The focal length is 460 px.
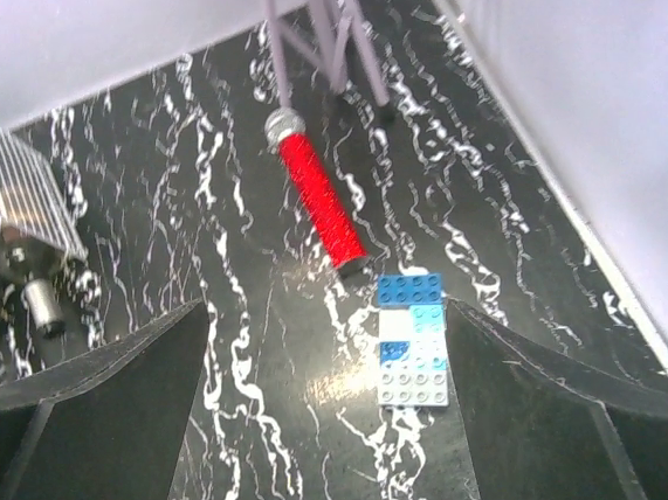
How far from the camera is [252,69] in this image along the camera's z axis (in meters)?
0.677

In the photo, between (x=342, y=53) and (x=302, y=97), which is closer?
(x=342, y=53)

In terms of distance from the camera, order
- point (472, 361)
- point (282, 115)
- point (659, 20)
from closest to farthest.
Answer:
point (472, 361), point (659, 20), point (282, 115)

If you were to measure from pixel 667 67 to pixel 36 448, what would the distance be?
412 mm

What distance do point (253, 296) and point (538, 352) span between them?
46.0 centimetres

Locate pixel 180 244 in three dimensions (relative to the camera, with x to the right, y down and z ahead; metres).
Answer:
(-0.196, -0.007, 0.585)

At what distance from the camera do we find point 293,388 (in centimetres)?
48.8

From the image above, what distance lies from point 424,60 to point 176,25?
37.1cm

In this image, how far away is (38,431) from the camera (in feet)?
0.208

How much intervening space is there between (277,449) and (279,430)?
0.018m

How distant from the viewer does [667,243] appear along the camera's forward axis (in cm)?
39.6

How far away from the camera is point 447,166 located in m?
0.553

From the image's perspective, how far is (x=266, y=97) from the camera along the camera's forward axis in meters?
0.650

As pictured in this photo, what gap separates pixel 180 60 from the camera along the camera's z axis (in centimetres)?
71.4

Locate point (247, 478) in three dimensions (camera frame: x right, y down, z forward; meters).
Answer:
(-0.088, 0.233, 0.462)

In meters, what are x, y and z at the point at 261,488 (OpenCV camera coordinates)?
(-0.073, 0.241, 0.456)

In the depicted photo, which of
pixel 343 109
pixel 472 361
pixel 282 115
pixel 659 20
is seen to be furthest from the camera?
pixel 343 109

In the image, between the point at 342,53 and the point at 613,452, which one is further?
the point at 342,53

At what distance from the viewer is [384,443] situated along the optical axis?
0.451 meters

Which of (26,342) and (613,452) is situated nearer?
(613,452)

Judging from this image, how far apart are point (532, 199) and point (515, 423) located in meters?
0.470

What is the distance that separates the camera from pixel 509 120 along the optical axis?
0.560 metres

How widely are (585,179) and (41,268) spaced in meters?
0.636
